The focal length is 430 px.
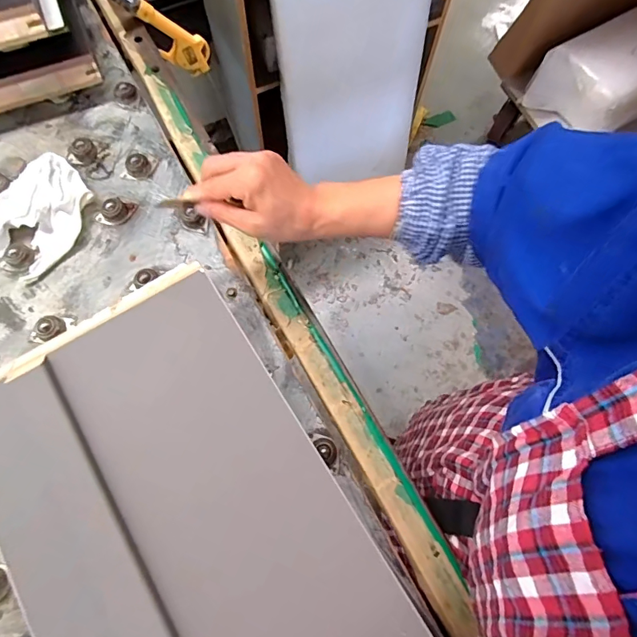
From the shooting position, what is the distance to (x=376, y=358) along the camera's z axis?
4.416 ft

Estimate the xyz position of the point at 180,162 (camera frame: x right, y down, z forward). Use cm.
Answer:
(-16.9, -19.0, 52.9)

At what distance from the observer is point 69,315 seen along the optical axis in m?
0.464

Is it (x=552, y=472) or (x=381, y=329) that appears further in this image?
(x=381, y=329)

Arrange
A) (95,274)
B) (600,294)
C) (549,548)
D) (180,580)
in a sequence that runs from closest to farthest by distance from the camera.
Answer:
(549,548)
(600,294)
(180,580)
(95,274)

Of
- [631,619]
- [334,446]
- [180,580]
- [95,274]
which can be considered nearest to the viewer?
[631,619]

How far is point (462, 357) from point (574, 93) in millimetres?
839

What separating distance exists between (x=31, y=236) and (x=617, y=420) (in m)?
0.560

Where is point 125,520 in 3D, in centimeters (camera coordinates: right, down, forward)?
(-14.2, 15.0, 31.8)

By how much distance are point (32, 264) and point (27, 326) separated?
69mm

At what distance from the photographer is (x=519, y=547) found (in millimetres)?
238

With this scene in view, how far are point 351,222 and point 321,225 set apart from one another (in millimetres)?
27

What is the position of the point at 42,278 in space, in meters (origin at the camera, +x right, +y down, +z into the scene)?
(-0.306, -0.044, 0.479)

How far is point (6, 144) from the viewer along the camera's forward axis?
0.529 meters

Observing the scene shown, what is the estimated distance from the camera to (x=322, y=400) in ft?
1.474

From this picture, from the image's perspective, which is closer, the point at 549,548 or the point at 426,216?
the point at 549,548

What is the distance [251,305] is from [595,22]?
1635 mm

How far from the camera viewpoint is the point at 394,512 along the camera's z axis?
1.382 feet

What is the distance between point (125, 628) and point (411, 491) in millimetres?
266

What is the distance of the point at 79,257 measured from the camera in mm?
488

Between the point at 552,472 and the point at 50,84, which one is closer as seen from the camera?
the point at 552,472

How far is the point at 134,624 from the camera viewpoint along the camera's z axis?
29.0cm

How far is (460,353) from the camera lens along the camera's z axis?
137.2cm
